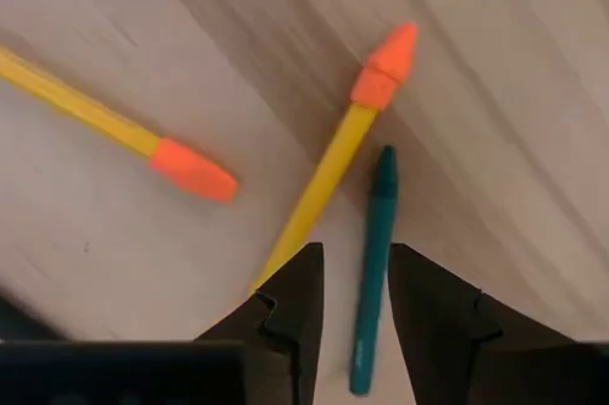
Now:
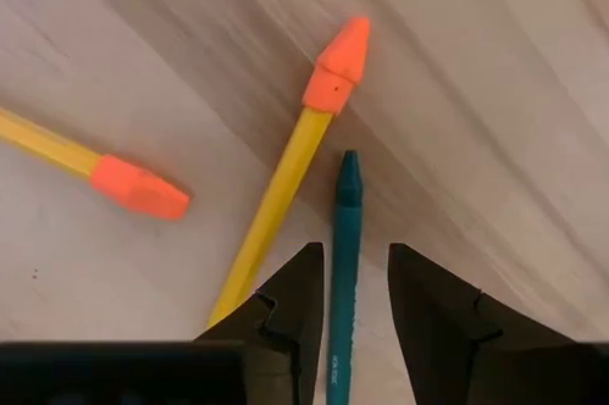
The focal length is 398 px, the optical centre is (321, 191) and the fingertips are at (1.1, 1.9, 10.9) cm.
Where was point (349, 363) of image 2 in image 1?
[373, 347]
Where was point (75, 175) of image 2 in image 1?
[137, 155]
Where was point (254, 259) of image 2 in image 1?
[295, 243]
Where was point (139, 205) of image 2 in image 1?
[192, 187]
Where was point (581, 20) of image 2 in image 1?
[607, 34]
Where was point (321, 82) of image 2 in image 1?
[369, 80]
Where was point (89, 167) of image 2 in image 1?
[150, 149]
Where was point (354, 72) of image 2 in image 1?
[400, 72]
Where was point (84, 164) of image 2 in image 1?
[146, 145]
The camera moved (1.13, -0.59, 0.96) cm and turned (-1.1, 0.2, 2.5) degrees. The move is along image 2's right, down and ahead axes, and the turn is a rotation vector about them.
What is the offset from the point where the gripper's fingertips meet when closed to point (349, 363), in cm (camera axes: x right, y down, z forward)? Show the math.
In image 1: (373, 347)
Lens distortion: small
Without the rotation = (373, 347) rotated by (1.1, -0.2, -2.5) degrees = (378, 336)
Disparity in x = 378 - 349 = 29 px
Pixels from centre = 378 - 321 = 57 px
Depth = (focal length * move right - pixels from centre * move ahead) / disparity = (398 * 1.13 - 57 * 0.96) / 29 = (449.74 - 54.72) / 29 = 395.02 / 29 = 13.6 cm
Right of the camera = (x - centre x) * depth / focal length = (349 - 321) * 13.6 / 398 = 1.0 cm
Down from the camera = (y - centre y) * depth / focal length = (363 - 191) * 13.6 / 398 = 5.9 cm
Offset = (right, down, depth) - fingertips = (1.0, 5.9, 13.6) - (1.1, 1.9, 10.9) = (-0.1, 4.0, 2.7) cm
Between the fingers? no
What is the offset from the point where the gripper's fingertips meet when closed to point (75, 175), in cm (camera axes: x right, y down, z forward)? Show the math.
In image 1: (137, 155)
Lens distortion: small
Without the rotation = (137, 155) rotated by (1.1, -0.2, -2.5) degrees = (133, 155)
Disparity in x = 133 - 75 = 58 px
Pixels from centre = 133 - 321 = -188 px
Depth = (focal length * move right - pixels from centre * move ahead) / disparity = (398 * 1.13 - (-188) * 0.96) / 58 = (449.74 - (-180.48)) / 58 = 630.22 / 58 = 10.9 cm
Right of the camera = (x - centre x) * depth / focal length = (75 - 321) * 10.9 / 398 = -6.7 cm
Down from the camera = (y - centre y) * depth / focal length = (175 - 191) * 10.9 / 398 = -0.4 cm
Offset = (right, down, depth) - fingertips = (-6.7, -0.4, 10.9) - (1.1, 1.9, 10.9) = (-7.8, -2.3, 0.0) cm
Between the fingers? no
